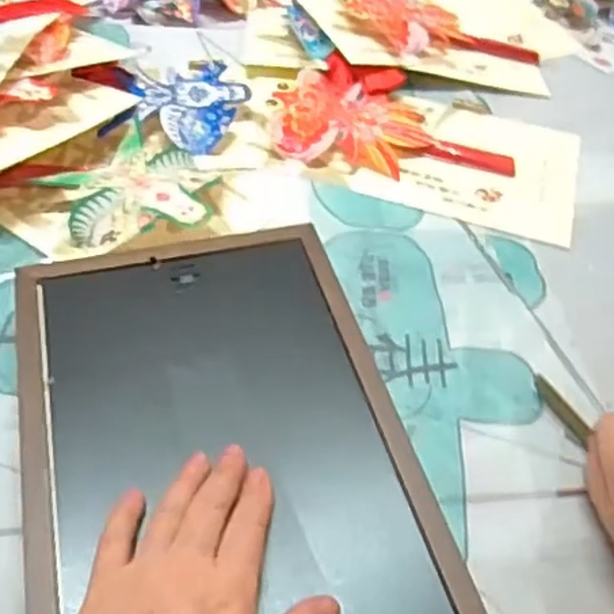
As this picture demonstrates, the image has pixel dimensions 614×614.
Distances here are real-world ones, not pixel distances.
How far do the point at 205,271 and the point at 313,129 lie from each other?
23.1cm

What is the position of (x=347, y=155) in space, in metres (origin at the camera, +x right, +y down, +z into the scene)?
(0.037, -0.137, 0.662)

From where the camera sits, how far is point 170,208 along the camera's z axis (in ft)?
1.895

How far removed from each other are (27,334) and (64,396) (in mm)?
52

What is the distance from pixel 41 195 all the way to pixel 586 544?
466 millimetres

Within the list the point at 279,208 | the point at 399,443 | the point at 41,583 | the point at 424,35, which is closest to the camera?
the point at 41,583

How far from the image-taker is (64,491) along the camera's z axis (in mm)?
398

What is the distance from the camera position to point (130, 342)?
0.465m

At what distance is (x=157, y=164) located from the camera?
2.047 feet

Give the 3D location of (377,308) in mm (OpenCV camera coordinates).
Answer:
(52, 0, 550)

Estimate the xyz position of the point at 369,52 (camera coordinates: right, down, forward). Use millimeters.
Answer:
(64, -260, 744)

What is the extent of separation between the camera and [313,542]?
0.386m

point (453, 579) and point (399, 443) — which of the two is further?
point (399, 443)

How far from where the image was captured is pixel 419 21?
2.630ft

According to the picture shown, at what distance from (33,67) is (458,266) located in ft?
1.300

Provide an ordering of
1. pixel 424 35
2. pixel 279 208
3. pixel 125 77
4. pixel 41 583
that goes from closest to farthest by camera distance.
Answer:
pixel 41 583 → pixel 279 208 → pixel 125 77 → pixel 424 35

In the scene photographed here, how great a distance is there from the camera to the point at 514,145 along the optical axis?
706 millimetres

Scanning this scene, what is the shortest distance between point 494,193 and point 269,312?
0.273 m

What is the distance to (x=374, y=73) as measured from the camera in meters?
0.735

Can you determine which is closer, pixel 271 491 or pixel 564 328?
pixel 271 491

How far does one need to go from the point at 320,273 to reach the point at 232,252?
0.063 m

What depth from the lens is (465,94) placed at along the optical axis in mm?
764
